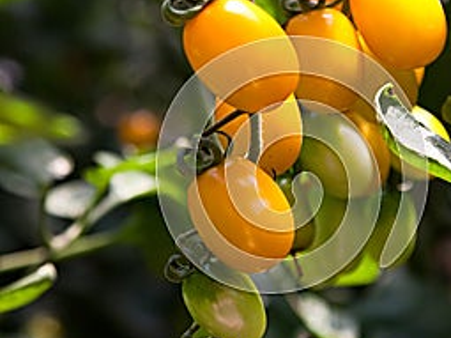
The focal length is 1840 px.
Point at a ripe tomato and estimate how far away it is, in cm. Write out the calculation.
Location: (241, 53)
Edge pixels: (198, 13), (287, 96)
Size in the image = sqrt((287 - 198)**2 + (96 - 13)**2) = 122 px
Actual size ~ 3.2 cm
Distance = focal length * actual size / size in the image = 1840 * 3.2 / 122 = 48.3 cm
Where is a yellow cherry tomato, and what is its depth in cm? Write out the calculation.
Location: (241, 215)
Edge pixels: (207, 170), (276, 262)
Size in the image = sqrt((276 - 207)**2 + (262 - 170)**2) = 115 px
Actual size ~ 3.1 cm
Distance = focal length * actual size / size in the image = 1840 * 3.1 / 115 = 49.6 cm
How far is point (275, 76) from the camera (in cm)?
48.6
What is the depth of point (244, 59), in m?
0.483
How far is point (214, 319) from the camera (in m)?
0.491
